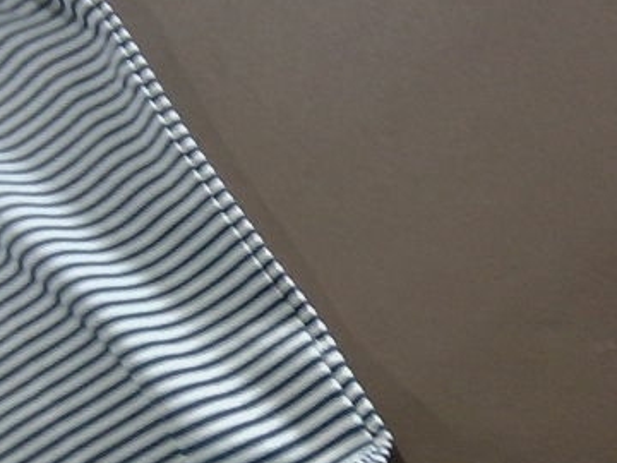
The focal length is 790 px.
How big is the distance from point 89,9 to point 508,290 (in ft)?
0.623

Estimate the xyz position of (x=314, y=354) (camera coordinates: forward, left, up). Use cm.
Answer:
(26.7, -0.2, -4.2)

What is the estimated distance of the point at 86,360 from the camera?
28.2 cm

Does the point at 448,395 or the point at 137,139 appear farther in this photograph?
the point at 137,139

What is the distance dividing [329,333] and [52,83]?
14.8cm

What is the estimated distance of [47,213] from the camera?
0.299 m

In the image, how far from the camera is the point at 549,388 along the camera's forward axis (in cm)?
25.2

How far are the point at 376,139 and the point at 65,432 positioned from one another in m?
0.151

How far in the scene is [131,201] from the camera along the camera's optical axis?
0.976ft

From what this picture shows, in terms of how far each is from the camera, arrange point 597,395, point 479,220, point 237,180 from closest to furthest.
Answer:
point 597,395, point 479,220, point 237,180

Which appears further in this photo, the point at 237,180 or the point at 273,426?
the point at 237,180

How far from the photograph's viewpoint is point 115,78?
1.012 ft

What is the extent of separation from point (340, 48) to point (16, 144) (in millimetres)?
131

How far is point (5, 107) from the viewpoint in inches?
12.59

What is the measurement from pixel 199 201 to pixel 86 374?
0.242 ft

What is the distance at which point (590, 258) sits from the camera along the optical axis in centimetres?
25.7

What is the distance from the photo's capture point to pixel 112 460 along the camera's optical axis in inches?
10.68

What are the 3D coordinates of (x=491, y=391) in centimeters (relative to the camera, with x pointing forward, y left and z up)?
(25.6, -6.0, -5.3)

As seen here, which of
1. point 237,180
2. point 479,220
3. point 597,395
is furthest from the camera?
point 237,180

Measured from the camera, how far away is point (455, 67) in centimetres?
28.0

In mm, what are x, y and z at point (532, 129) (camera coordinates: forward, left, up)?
(269, -76, 34)

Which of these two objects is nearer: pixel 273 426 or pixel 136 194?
pixel 273 426

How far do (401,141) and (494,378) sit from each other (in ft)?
0.287
